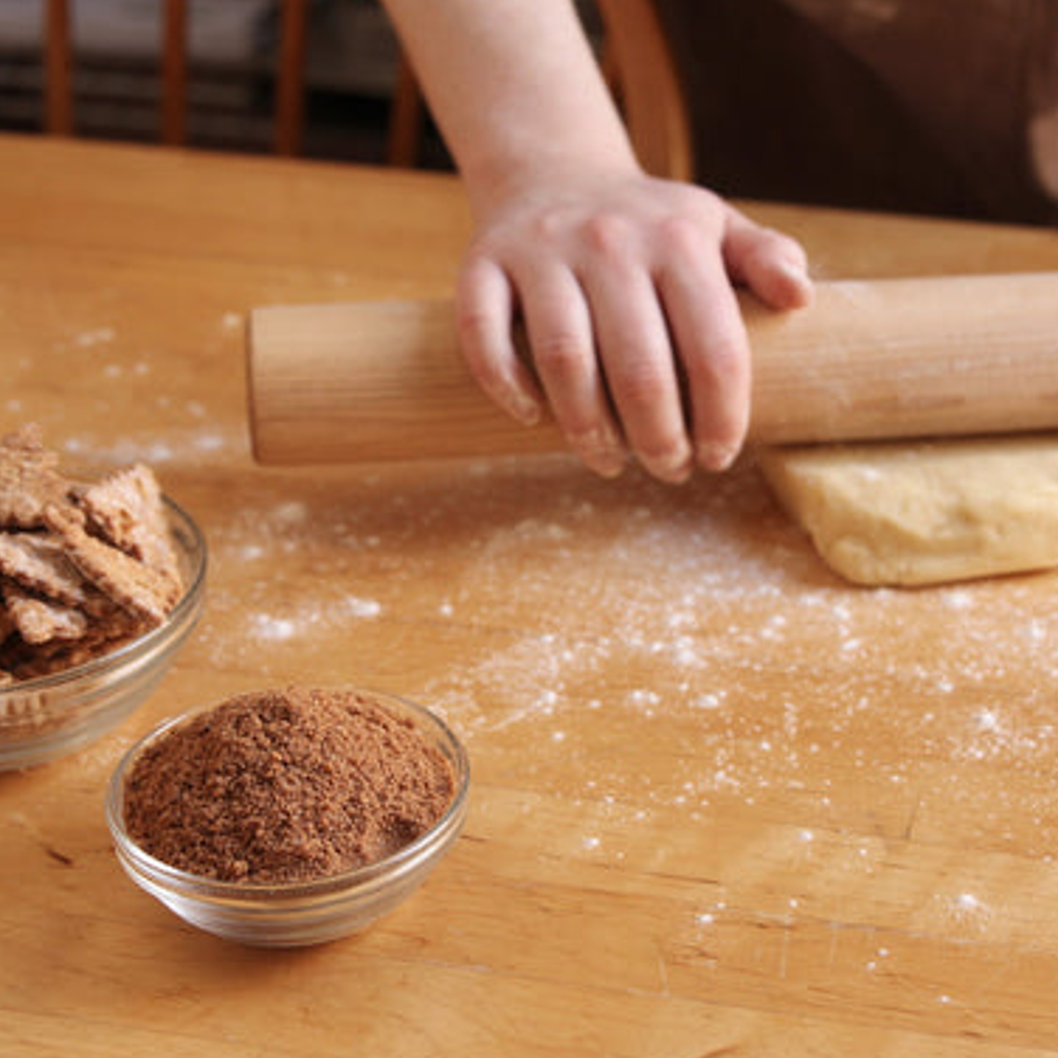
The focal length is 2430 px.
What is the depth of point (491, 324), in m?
0.816
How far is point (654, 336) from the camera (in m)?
0.804
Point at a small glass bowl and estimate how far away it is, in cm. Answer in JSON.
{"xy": [296, 899], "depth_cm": 63.2}
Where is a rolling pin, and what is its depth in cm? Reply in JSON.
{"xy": [848, 364], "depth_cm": 83.9}
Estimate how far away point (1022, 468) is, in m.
0.850
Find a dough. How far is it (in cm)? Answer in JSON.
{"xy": [1005, 502], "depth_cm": 82.9}
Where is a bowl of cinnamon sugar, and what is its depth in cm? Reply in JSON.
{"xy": [288, 811], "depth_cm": 64.4}
